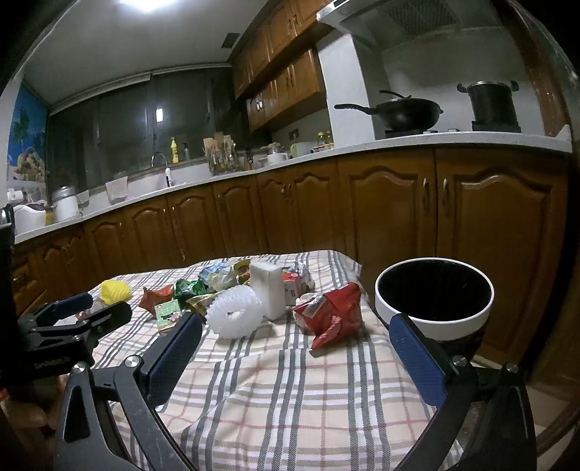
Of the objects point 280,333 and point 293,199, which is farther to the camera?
point 293,199

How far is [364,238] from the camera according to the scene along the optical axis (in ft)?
3.031

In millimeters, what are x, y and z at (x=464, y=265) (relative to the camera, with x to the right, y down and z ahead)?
(307, 28, 317)

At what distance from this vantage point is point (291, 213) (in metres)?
1.372

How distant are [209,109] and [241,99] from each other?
0.358 meters

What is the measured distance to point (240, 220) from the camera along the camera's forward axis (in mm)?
1659

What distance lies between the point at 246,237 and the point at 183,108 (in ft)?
5.215

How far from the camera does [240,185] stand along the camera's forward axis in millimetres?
1604

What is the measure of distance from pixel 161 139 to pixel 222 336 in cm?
224.3

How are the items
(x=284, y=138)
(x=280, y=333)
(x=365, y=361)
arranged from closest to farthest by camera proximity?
1. (x=365, y=361)
2. (x=280, y=333)
3. (x=284, y=138)

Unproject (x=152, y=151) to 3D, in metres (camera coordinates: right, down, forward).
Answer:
(-1.390, -0.957, 1.706)

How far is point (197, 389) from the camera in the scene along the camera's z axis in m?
0.199

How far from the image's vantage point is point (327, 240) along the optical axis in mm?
1151

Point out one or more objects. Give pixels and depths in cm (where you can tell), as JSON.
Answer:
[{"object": "foam net", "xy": [236, 315]}, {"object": "red wrapper", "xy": [332, 313], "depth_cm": 24.1}, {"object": "white block", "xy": [269, 290], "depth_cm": 30.5}]

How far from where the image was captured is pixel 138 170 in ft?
5.408

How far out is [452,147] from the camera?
47.7cm

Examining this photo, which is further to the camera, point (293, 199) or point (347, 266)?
point (293, 199)

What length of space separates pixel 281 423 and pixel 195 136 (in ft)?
7.795
